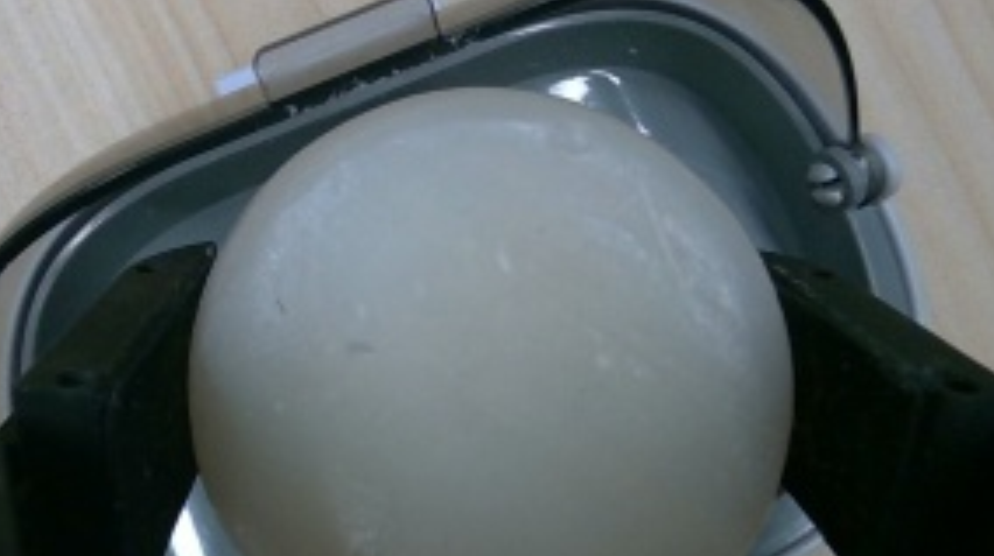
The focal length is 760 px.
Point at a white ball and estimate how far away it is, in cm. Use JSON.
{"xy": [488, 389], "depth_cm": 7.4}
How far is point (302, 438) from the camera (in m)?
0.075
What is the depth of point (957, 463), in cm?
6.7
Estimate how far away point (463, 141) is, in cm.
7.7
